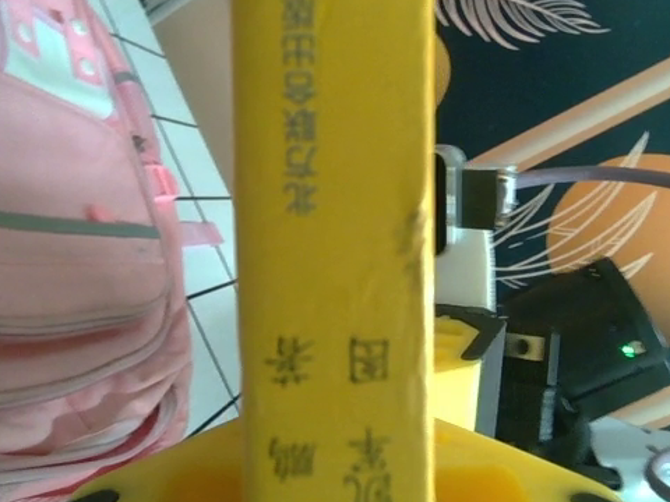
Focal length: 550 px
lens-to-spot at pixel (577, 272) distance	27.6 centimetres
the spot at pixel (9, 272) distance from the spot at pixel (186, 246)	29.0 centimetres
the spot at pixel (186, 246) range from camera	53.6 centimetres
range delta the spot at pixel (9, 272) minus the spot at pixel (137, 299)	-8.1 centimetres
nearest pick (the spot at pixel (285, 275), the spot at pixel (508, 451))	The spot at pixel (285, 275)
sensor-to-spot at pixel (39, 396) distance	24.8 centimetres
